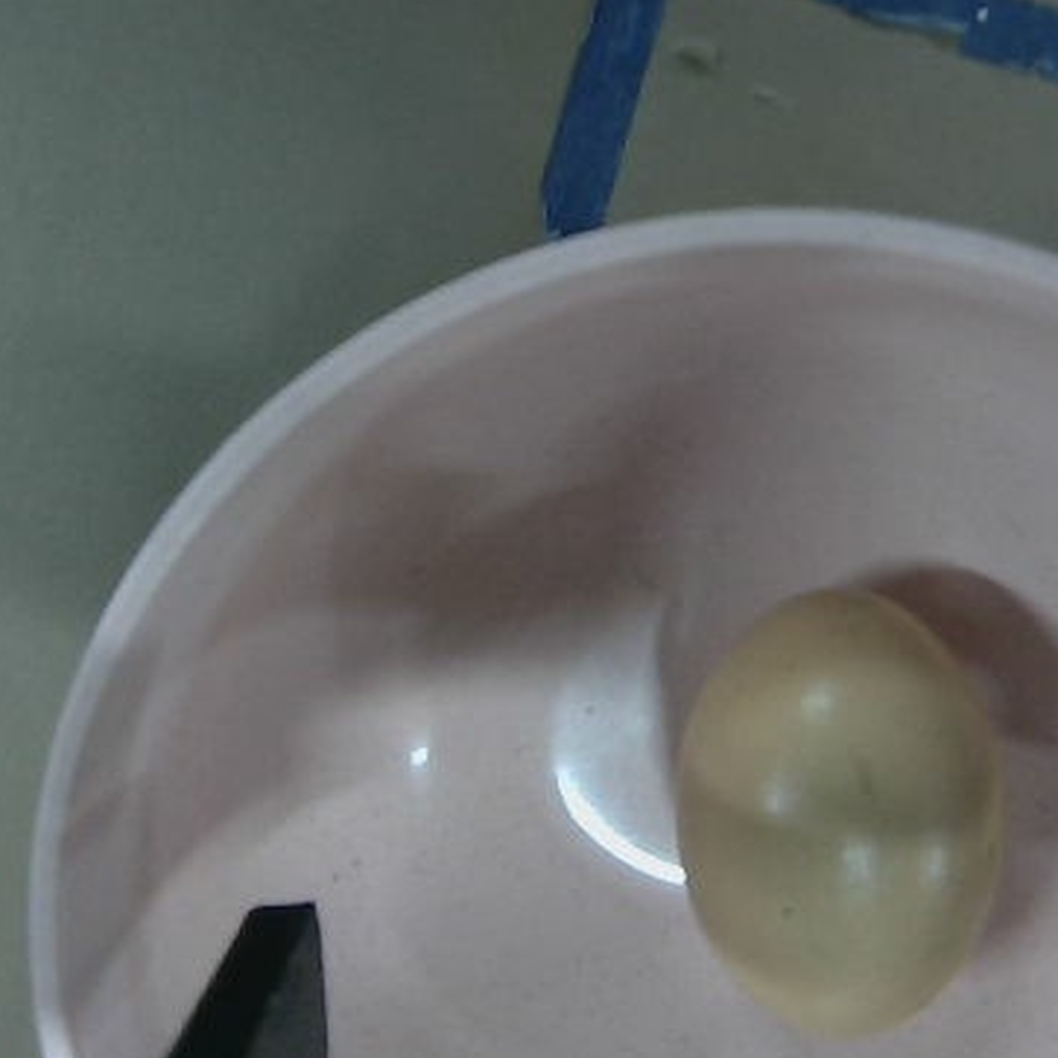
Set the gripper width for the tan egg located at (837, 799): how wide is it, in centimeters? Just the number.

4.1

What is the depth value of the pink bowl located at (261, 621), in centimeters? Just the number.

16.1

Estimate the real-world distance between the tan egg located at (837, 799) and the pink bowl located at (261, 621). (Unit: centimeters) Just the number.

7.2

